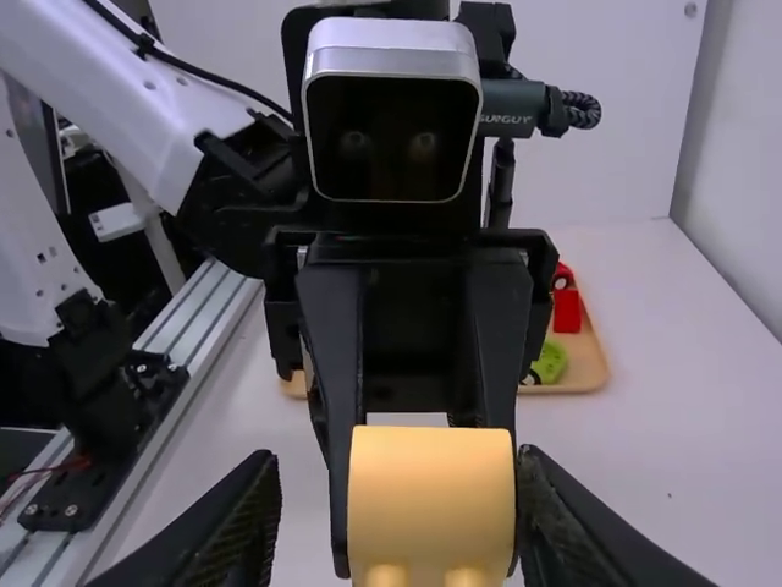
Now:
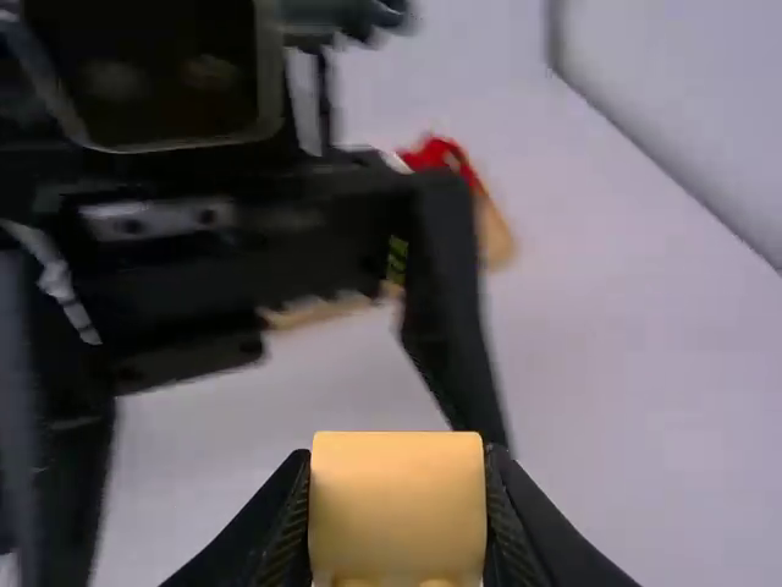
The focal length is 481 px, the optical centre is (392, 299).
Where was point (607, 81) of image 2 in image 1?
[729, 241]
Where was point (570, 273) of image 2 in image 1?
[664, 419]
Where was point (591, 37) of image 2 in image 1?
[719, 198]
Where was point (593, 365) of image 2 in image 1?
[677, 521]
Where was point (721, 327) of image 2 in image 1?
out of view
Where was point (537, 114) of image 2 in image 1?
[650, 256]
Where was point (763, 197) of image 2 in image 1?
out of view
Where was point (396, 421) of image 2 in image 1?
hidden
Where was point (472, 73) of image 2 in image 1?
[592, 206]
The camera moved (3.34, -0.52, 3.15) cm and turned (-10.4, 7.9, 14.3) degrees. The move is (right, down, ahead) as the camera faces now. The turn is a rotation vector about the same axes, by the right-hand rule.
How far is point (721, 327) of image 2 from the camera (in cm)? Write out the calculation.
Same point in image 1: out of view, so can't triangulate
Estimated depth ≈ 40.0 cm
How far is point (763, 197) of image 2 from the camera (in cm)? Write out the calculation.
Same point in image 1: out of view, so can't triangulate
Estimated depth ≈ 44.3 cm
